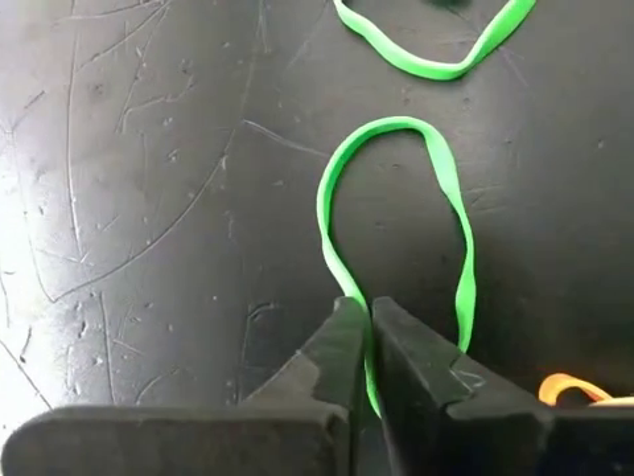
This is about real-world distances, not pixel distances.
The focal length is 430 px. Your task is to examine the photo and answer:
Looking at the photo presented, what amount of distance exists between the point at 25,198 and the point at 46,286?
2.5cm

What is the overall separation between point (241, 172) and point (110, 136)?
0.126ft

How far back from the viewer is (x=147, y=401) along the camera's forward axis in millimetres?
111

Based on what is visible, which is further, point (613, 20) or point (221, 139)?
point (221, 139)

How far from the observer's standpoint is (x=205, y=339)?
10.6cm

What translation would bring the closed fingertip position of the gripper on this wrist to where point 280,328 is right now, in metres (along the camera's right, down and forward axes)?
(-0.021, 0.001, -0.008)

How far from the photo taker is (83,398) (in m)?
0.116

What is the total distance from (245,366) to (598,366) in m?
0.077

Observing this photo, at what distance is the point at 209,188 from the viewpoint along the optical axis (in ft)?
0.343

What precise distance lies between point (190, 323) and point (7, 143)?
74 mm

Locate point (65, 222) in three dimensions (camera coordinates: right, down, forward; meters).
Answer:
(-0.068, -0.004, 0.116)

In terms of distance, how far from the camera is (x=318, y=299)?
3.86 inches

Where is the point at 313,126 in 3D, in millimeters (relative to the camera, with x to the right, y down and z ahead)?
(-1, -25, 97)

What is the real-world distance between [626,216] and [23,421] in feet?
0.524

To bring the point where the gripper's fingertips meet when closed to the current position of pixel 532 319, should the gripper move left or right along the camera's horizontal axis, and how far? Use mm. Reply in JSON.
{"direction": "right", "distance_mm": 31}

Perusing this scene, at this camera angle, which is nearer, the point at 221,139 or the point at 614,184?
the point at 614,184

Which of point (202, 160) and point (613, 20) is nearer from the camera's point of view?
point (613, 20)

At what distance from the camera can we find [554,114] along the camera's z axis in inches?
3.32

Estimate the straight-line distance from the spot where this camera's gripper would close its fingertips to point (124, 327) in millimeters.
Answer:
63

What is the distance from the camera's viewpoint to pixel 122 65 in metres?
0.111

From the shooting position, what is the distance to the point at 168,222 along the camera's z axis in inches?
4.25

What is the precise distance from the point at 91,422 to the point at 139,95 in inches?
3.71

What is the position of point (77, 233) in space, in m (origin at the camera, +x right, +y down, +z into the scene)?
(-0.064, -0.001, 0.115)

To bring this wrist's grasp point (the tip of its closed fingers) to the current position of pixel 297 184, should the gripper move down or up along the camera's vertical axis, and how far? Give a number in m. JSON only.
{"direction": "up", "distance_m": 0.032}

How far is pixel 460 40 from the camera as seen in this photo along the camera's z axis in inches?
3.48
